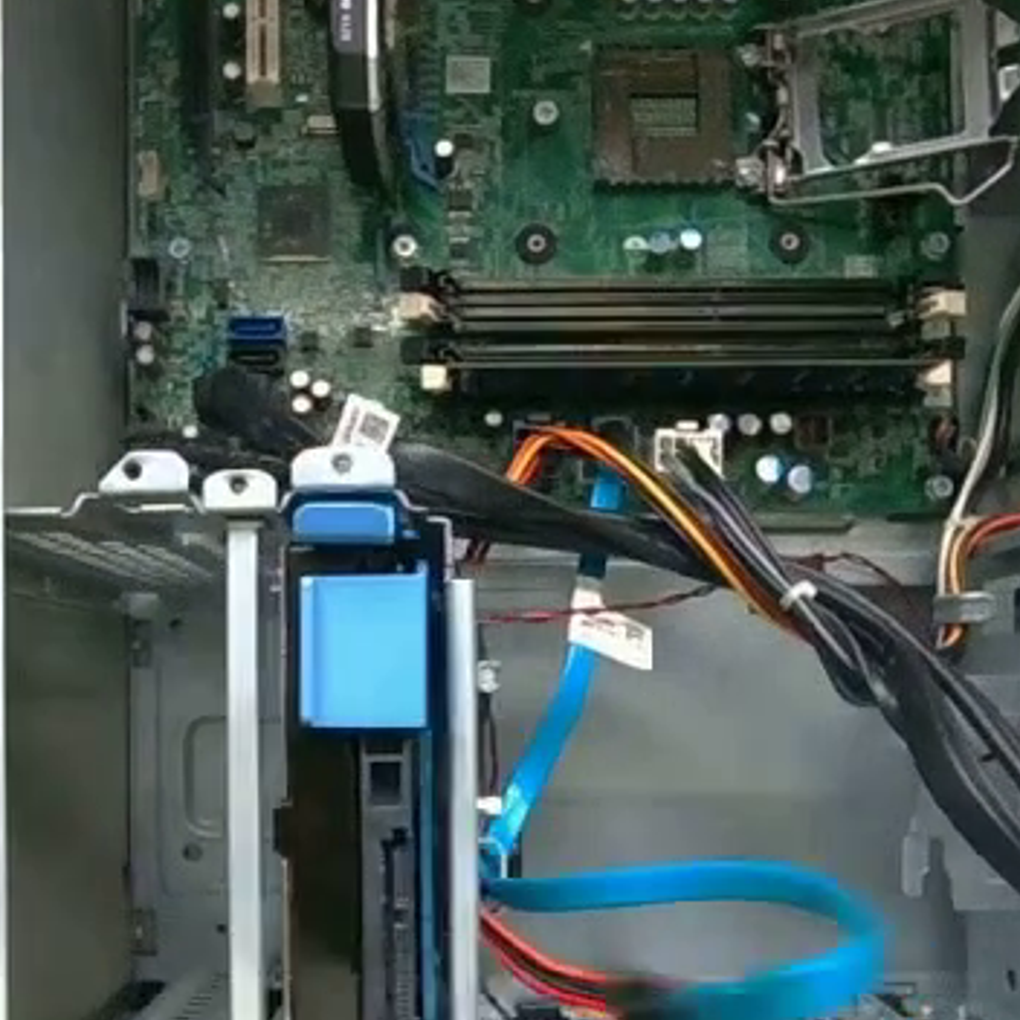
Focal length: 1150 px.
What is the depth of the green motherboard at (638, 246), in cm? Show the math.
Real size: about 24.2 cm
Edge pixels: (134, 246), (957, 246)
Apparent size = 957 - 134 = 823 px
Distance from the camera = focal length * real size / apparent size = 1150 * 24.2 / 823 = 33.8 cm
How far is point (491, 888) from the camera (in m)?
0.254
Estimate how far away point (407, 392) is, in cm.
33.7
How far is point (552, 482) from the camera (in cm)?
32.7
